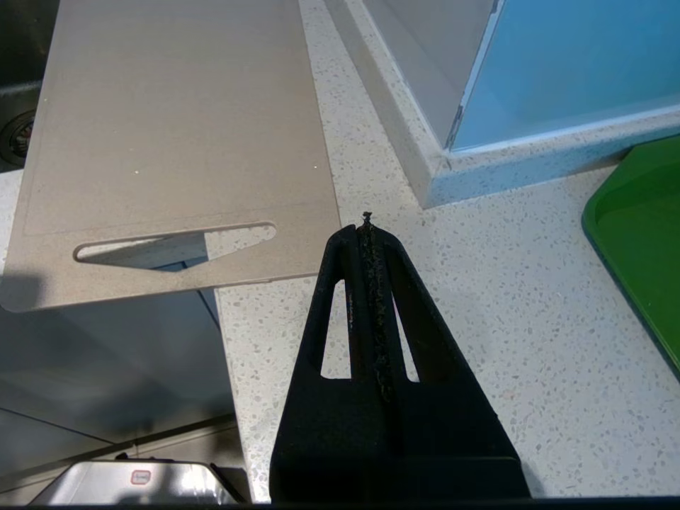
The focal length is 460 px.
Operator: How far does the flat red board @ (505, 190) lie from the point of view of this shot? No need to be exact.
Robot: not in frame
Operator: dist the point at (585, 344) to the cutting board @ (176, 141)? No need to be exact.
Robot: 36 centimeters
